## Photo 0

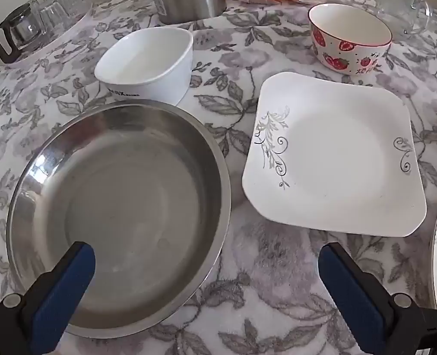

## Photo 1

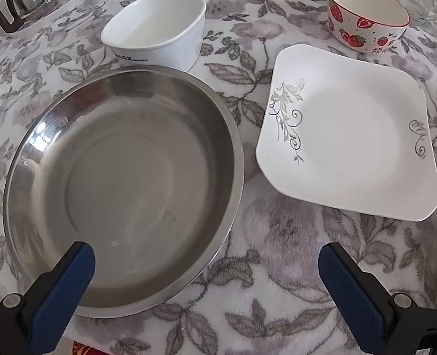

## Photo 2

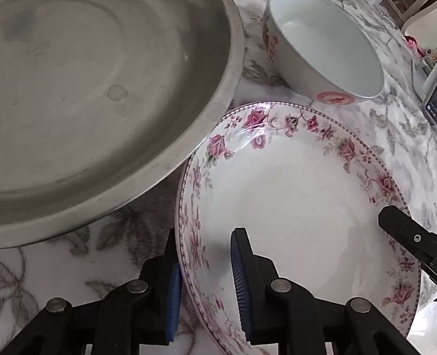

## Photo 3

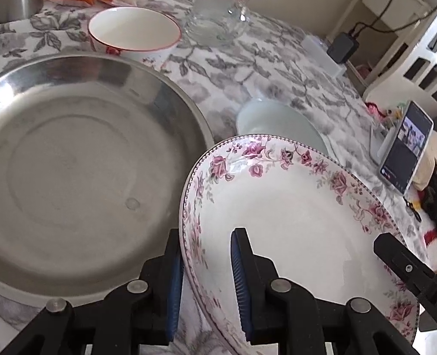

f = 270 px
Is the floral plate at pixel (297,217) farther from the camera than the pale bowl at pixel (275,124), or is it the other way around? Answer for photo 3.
pale bowl
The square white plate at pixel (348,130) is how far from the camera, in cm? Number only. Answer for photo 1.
22.6
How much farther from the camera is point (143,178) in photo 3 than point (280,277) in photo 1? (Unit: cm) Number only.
2.9
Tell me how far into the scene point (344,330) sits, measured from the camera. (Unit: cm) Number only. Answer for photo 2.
6.5
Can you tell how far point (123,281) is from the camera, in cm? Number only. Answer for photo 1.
19.3
